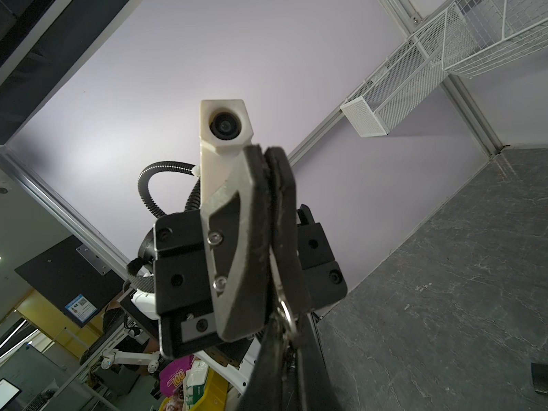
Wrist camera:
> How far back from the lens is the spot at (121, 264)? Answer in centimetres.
70.0 centimetres
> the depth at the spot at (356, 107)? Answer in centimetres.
53.2 centimetres
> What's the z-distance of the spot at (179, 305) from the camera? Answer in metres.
0.123 metres
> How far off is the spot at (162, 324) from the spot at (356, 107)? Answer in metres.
0.555 metres
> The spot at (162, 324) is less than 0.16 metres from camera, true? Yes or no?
yes
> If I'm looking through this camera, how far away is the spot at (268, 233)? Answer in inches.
2.9 inches
